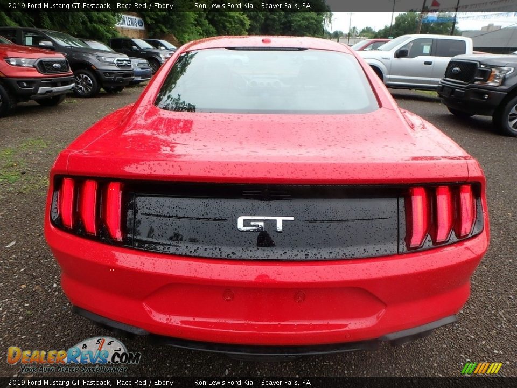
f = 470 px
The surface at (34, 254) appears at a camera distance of 3.45 m.
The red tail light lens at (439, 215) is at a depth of 2.00 m.
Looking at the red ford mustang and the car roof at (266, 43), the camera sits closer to the red ford mustang.
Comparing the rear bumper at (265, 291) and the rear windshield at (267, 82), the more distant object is the rear windshield.
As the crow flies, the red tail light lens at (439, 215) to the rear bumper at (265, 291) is 0.82 m.
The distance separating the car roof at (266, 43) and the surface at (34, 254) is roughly 2.27 m.
